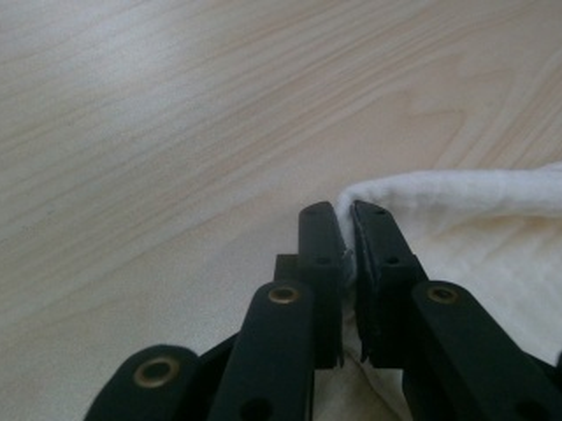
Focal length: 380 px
With the cloth at [550, 255] as zero, what's the depth of the surface at [554, 102]? Use a full sentence. Relative to the camera, the surface at [554, 102] is deeper than the cloth at [550, 255] by 5.5 cm.
With the surface at [230, 176] as zero, what's the depth of the surface at [176, 79]? Use a full sentence. Relative to the camera, the surface at [176, 79] is deeper than the surface at [230, 176] by 2.1 cm.
With the surface at [422, 286] as zero, what's the depth of the surface at [160, 53]? Use a full sentence. Relative to the camera, the surface at [160, 53] is deeper than the surface at [422, 286] by 8.5 cm.
With the surface at [336, 300] as zero, what's the depth of the surface at [118, 200]? Use a full sentence. Relative to the camera, the surface at [118, 200] is deeper than the surface at [336, 300] by 4.7 cm.
Please determine how far apart the surface at [160, 53] and the cloth at [550, 255] are. Reply in plain English. Straight-line distance, the surface at [160, 53] to the cloth at [550, 255]: 15.5 cm.
